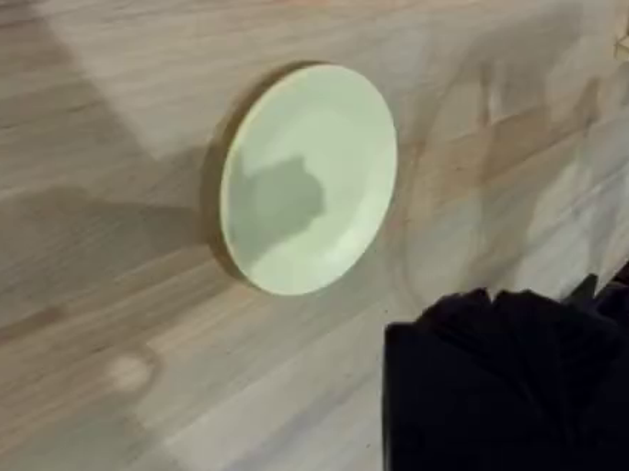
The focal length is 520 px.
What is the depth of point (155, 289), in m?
0.22
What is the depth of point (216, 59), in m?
0.20
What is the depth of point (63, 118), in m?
0.17
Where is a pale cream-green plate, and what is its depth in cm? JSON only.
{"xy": [308, 181], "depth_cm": 25.9}
